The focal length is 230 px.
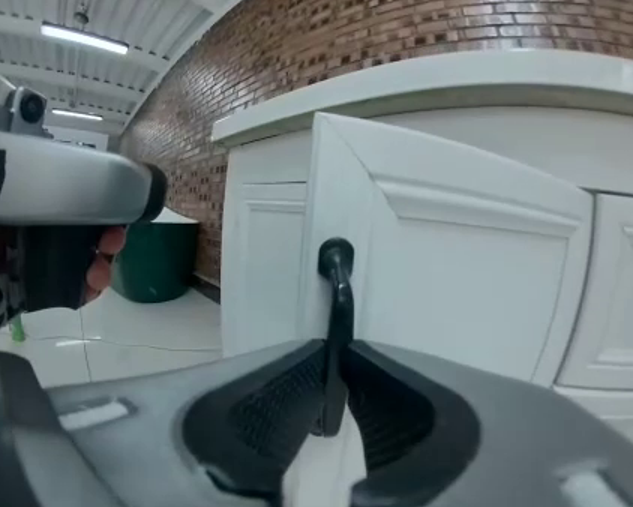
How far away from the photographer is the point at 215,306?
4.641ft

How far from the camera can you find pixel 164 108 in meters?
2.191

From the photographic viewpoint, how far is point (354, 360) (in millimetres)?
101

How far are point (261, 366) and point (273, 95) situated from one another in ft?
4.295

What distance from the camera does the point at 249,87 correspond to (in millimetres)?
1154

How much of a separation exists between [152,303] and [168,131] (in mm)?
1822

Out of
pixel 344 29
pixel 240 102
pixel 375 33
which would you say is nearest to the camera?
pixel 375 33

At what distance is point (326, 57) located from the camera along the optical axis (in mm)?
823

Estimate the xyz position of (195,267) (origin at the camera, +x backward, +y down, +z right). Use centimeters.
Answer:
(-165.7, 12.3, -92.2)

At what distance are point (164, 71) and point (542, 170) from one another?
13.948ft

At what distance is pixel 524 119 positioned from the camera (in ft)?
0.529

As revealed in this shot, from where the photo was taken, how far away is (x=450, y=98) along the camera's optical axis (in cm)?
19.2

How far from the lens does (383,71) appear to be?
0.215m

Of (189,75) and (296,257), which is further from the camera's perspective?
(189,75)

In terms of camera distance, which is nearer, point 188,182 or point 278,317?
point 278,317

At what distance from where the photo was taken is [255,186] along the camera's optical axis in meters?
0.434

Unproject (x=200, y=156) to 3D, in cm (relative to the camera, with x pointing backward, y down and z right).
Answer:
(-153.7, -70.9, -89.5)

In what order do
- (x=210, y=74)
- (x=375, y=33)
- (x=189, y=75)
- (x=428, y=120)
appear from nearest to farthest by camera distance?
(x=428, y=120), (x=375, y=33), (x=210, y=74), (x=189, y=75)

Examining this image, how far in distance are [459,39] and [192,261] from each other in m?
1.955

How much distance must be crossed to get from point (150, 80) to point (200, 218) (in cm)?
379.5

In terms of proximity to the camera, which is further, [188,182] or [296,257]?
[188,182]

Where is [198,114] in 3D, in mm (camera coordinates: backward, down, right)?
(-1568, -1111, -1000)

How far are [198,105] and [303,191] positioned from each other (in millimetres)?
1928
